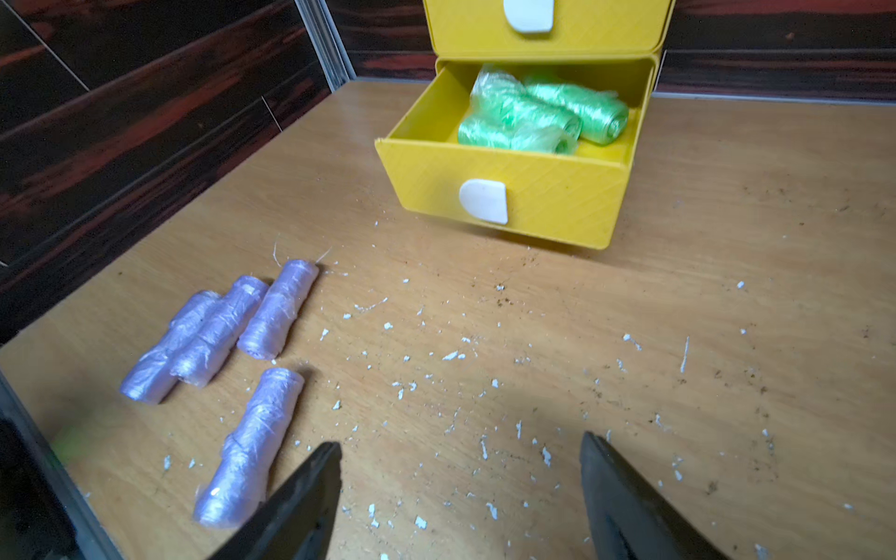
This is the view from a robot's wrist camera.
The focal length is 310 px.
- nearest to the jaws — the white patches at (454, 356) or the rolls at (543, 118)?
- The white patches
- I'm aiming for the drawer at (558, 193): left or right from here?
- Right
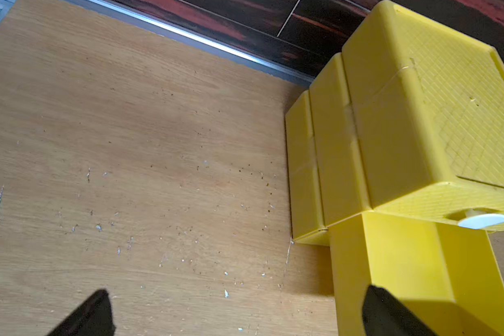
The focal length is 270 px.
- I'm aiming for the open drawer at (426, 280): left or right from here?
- Right
